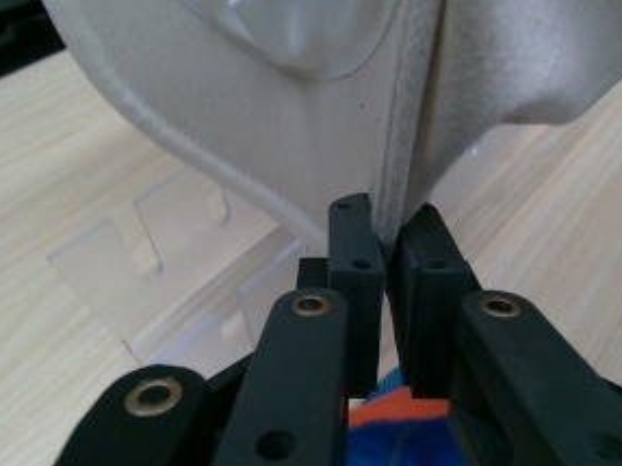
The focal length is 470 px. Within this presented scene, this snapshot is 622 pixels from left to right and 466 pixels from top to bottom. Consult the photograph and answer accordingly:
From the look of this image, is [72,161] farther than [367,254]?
Yes

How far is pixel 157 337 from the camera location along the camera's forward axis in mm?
224

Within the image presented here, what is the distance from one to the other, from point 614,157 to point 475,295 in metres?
0.25

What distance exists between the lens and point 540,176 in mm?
265

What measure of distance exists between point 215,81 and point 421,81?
0.264ft

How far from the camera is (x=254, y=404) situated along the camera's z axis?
0.182 feet

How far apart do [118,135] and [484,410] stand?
1.032ft

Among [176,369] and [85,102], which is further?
[85,102]

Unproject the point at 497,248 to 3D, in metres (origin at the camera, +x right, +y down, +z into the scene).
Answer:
(0.097, 0.008, 0.237)

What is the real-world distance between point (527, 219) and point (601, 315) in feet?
0.20

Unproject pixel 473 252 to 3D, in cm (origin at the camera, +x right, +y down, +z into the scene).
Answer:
(8.4, 1.0, 23.6)

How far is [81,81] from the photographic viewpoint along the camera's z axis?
378mm

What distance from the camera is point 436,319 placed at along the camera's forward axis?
0.08 meters

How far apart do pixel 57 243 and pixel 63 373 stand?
0.270 ft

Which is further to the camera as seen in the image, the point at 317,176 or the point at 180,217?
the point at 180,217

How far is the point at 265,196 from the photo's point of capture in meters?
0.16

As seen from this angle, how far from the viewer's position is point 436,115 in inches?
3.69

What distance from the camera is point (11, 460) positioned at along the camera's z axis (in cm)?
19.8

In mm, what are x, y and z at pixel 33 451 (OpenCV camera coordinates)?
(-112, 89, 199)

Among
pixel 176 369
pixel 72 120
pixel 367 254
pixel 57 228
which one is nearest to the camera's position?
pixel 176 369

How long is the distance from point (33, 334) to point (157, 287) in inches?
2.71

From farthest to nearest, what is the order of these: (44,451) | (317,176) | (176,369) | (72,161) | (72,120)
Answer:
1. (72,120)
2. (72,161)
3. (44,451)
4. (317,176)
5. (176,369)

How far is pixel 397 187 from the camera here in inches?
3.82
